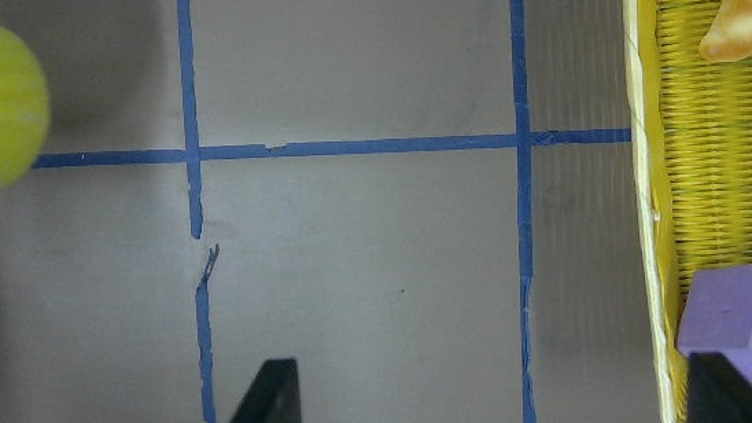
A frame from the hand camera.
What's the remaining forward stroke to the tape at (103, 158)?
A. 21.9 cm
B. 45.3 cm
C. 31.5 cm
C
